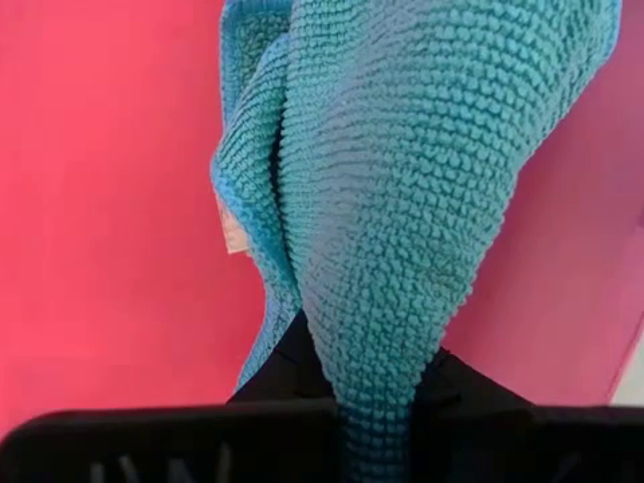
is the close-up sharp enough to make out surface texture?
Yes, the bumpy weave is clearly visible, though the image is a little soft.
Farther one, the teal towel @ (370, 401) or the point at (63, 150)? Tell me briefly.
It would be the point at (63, 150).
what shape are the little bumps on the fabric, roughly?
small and rounded
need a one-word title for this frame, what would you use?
Cloth
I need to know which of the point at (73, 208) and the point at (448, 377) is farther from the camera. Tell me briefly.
The point at (73, 208) is the farther one.
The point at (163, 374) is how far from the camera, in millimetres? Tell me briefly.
It's 149 millimeters away.
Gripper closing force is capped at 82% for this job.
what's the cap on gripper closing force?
The closing force is capped at 82%.
